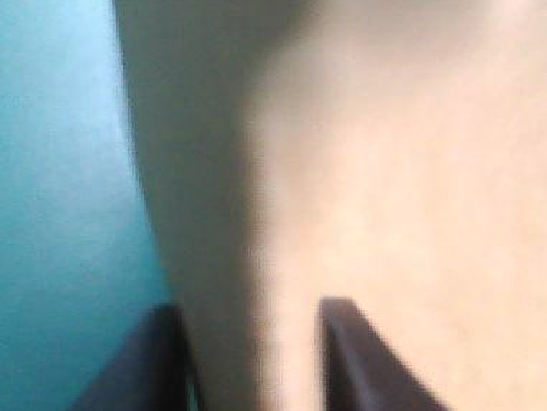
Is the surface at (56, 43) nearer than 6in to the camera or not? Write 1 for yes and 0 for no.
0
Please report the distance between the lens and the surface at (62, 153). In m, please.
Roughly 0.291m.
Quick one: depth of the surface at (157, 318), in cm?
Depth: 10.6cm.
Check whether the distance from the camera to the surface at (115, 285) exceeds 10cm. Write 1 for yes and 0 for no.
1
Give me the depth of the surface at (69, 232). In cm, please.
Around 28.9cm.
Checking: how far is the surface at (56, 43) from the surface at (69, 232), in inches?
Close to 3.1in.
